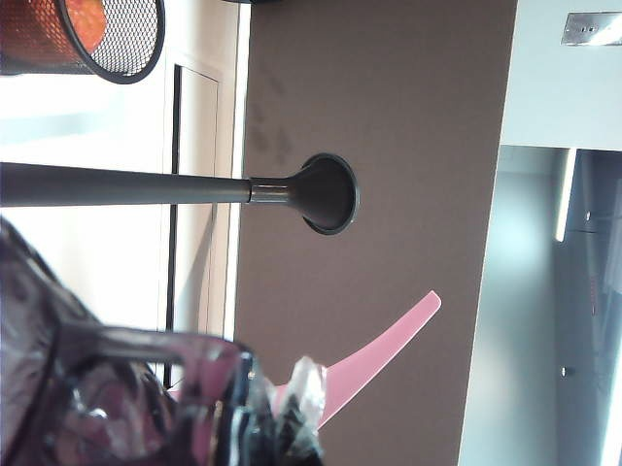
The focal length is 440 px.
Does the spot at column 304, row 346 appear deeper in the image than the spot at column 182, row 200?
Yes.
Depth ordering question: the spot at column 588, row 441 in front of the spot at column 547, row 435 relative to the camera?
Yes.
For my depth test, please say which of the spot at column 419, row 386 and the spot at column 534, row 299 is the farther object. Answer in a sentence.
As for the spot at column 419, row 386 and the spot at column 534, row 299, the farther away is the spot at column 534, row 299.
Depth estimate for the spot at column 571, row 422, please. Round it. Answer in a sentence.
As far as I can tell, the spot at column 571, row 422 is 3.3m from the camera.
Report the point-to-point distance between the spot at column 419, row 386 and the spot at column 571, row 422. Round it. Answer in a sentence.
The real-world distance between the spot at column 419, row 386 and the spot at column 571, row 422 is approximately 3.5m.
